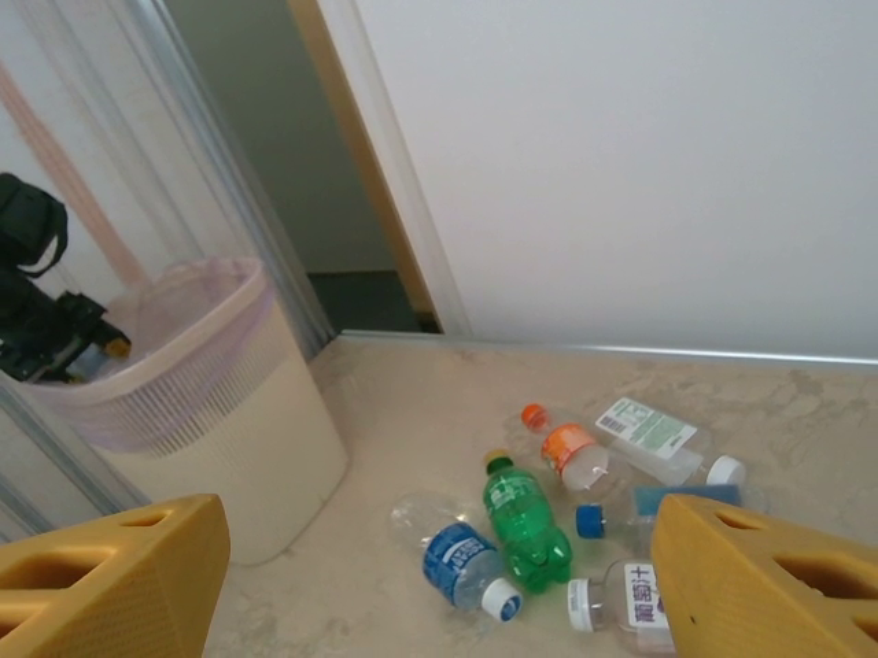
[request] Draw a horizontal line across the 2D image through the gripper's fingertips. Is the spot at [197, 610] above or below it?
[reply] below
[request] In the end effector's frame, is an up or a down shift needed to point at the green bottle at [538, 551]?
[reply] down
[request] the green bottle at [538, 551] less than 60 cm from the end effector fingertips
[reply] yes
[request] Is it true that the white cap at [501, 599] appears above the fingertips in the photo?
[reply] no
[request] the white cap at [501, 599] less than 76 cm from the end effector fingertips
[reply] yes
